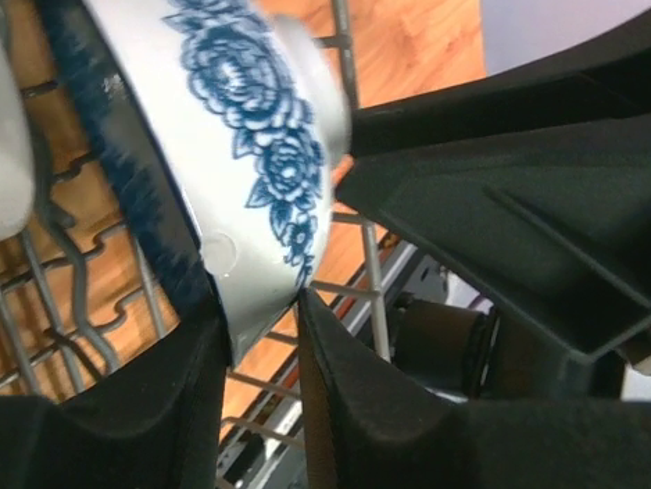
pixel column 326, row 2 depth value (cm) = 33
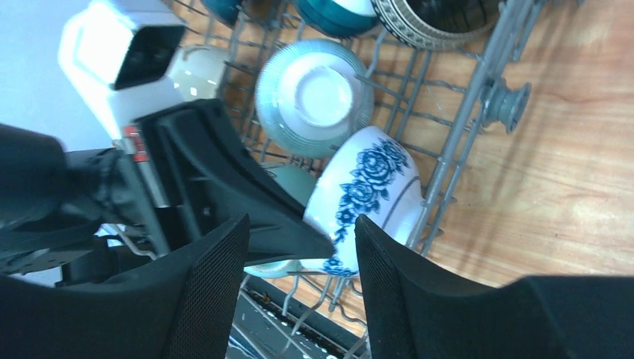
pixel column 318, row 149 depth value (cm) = 28
